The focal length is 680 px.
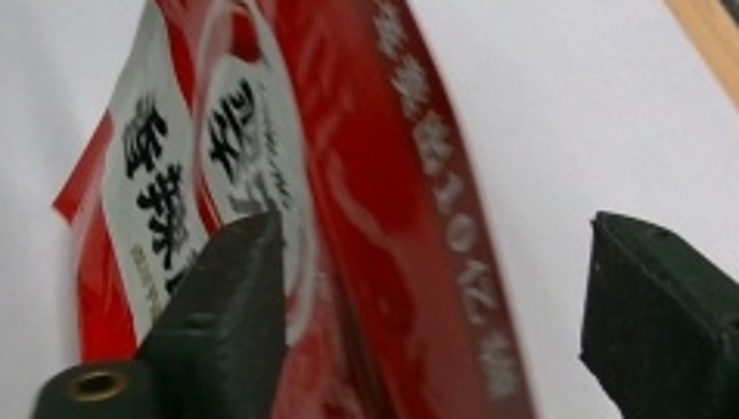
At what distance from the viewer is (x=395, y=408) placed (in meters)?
0.125

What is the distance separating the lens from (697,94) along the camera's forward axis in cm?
43.8

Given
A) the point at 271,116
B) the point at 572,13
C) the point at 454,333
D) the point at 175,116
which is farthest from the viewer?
the point at 572,13

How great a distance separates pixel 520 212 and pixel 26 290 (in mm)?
233

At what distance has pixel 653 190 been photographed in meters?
0.386

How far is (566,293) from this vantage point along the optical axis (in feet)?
1.104

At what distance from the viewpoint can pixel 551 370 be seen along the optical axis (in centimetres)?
31.4

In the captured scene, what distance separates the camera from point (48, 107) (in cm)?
31.0

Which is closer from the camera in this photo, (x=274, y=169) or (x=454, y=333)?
(x=454, y=333)

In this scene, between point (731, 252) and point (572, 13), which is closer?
point (731, 252)

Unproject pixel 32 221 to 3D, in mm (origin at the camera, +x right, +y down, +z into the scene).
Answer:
(-141, 5, 283)

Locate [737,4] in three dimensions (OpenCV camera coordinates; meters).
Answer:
(0.810, -0.451, 1.469)

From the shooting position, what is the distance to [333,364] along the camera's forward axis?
13.8 cm

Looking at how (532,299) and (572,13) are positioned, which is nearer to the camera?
(532,299)

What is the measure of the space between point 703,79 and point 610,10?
0.077 meters

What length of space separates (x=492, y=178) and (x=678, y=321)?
285 mm

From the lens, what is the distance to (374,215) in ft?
0.411

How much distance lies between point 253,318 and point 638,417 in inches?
2.01

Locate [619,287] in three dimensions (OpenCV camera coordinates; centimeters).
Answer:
(3.4, 1.1, 9.1)

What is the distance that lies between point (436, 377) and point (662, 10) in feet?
1.436

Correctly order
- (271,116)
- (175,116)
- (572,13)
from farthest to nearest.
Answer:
(572,13) > (175,116) > (271,116)

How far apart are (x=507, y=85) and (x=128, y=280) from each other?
0.260 meters

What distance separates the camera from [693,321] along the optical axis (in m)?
0.074
